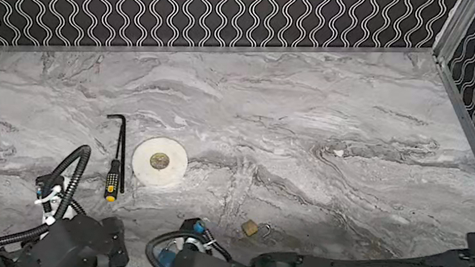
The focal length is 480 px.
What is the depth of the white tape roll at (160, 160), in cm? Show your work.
True size ≈ 10.9 cm
Edge pixels: (143, 178), (178, 143)
Apparent size = √((178 - 143)² + (178 - 143)²) = 49 px
Distance from the camera = focal length × true size / apparent size = 480 × 10.9 / 49 = 106.8 cm
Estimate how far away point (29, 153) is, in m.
1.04
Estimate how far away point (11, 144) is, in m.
1.05
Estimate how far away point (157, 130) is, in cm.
107.6
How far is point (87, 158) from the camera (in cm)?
53.4
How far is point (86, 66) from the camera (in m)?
1.19
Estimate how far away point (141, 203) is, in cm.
96.5
